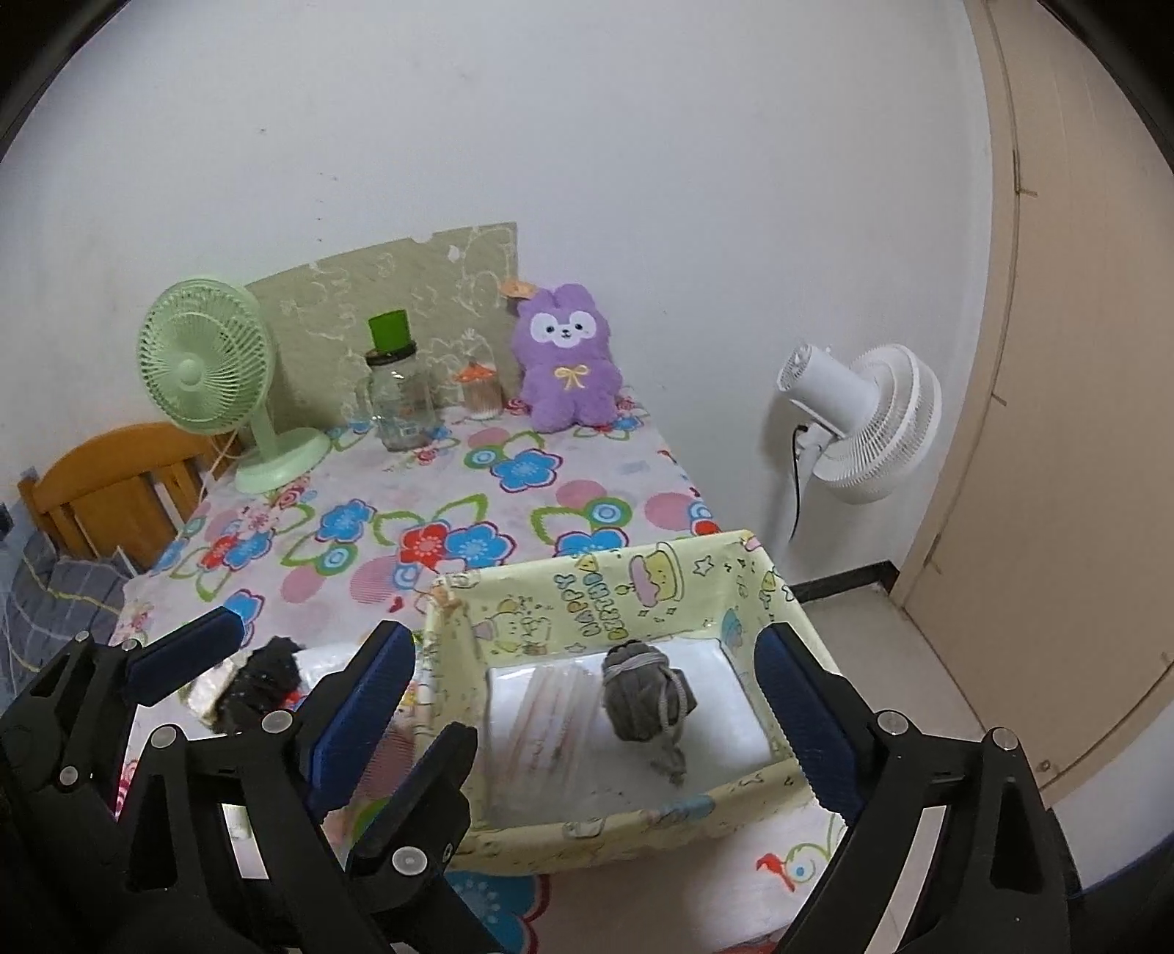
[request] Along the camera axes (x right, y up, z backward), how far is the green lid from the camera in each direction? Give signed values in cm.
[reply] (-24.2, 21.5, -50.3)
[request] What is the 3D position of the small orange-lidded jar relative to the camera, given as x, y, z in cm with axes x right, y up, z backward?
[reply] (-14.5, 15.7, -62.2)
[request] Write the position of the purple plush bunny relative to the camera as x, y, z, in cm, using the axes x right, y up, z backward.
[reply] (-1.8, 18.8, -57.2)
